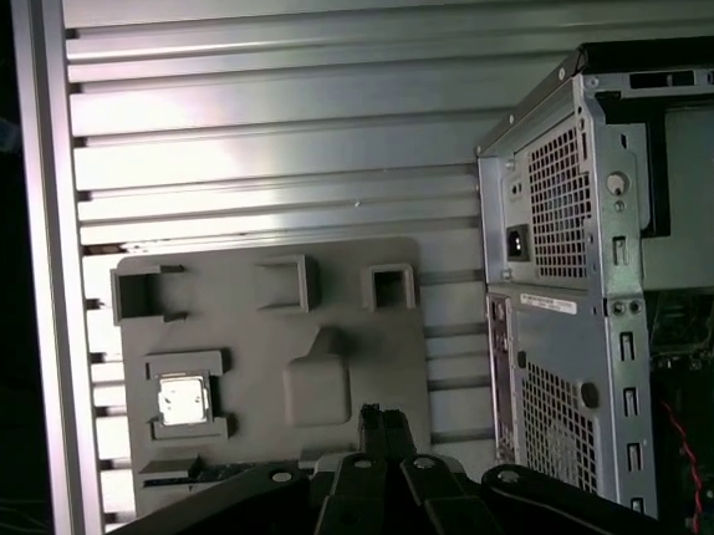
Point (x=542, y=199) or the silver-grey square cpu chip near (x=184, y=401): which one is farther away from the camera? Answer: The silver-grey square cpu chip near (x=184, y=401).
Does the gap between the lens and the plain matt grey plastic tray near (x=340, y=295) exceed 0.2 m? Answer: Yes.
